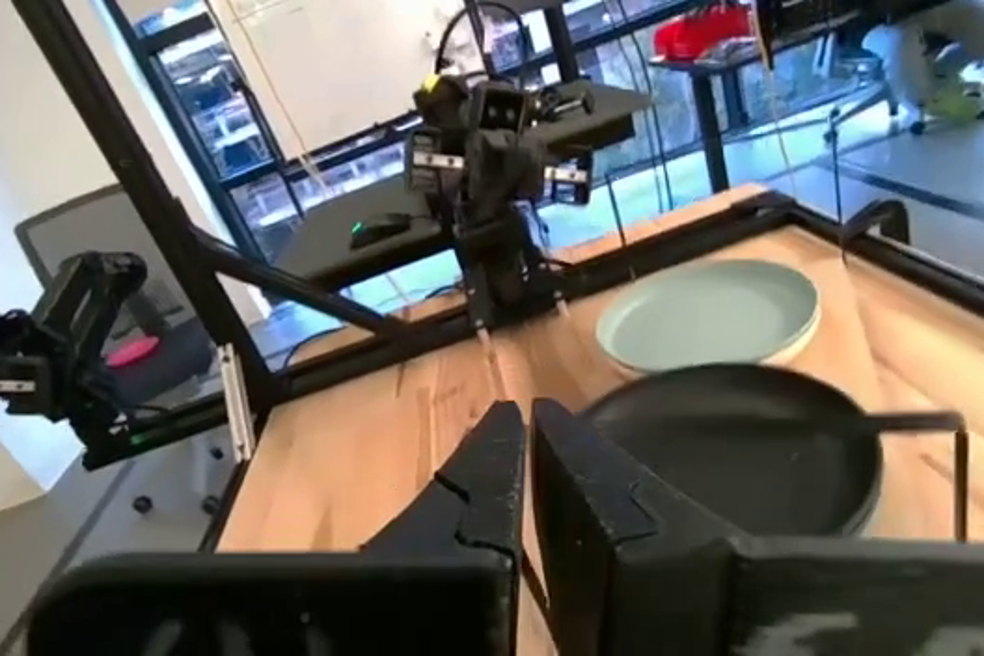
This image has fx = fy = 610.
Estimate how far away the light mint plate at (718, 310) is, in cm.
51.7
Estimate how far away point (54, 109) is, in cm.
267.3
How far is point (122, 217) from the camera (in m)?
2.334
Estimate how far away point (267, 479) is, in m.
0.675
